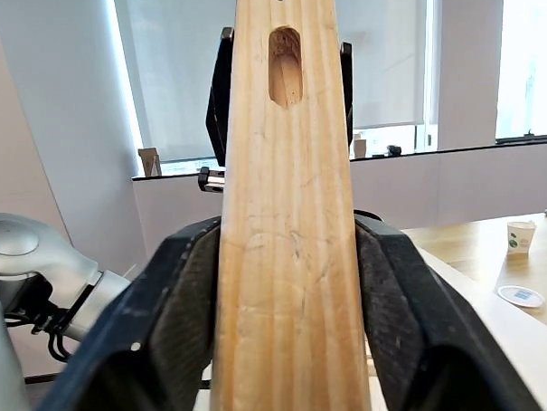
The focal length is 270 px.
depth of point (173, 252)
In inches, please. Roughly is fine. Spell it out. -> Three inches.
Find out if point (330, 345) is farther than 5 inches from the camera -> No.
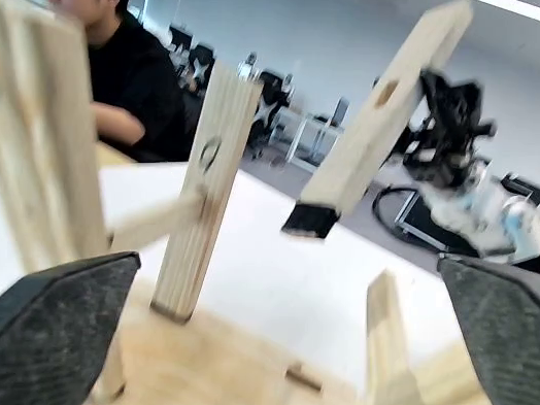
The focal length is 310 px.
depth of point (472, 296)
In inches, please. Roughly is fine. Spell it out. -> Three inches.
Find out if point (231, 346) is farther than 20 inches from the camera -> No.
